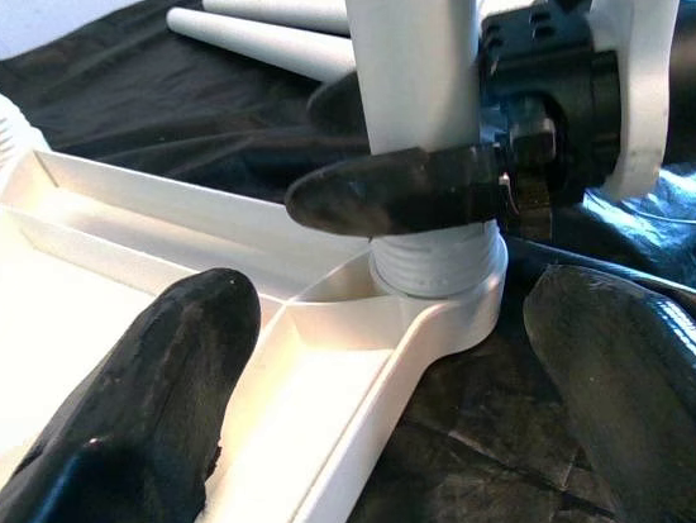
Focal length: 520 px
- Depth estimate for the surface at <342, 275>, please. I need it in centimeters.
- That's 20.3 cm.
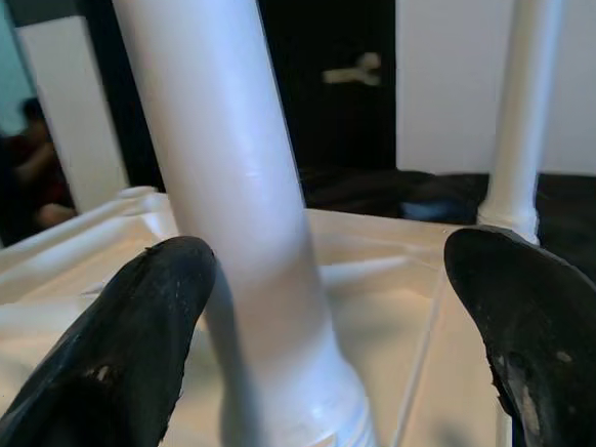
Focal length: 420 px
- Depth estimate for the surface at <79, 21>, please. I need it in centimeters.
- That's 83.5 cm.
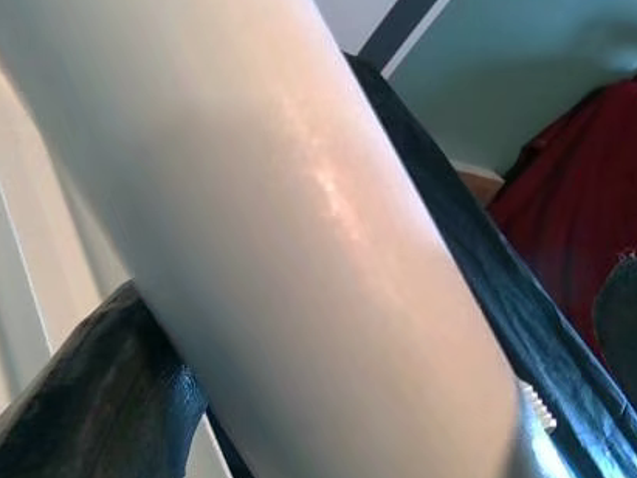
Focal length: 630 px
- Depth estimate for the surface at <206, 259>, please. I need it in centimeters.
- That's 6.6 cm.
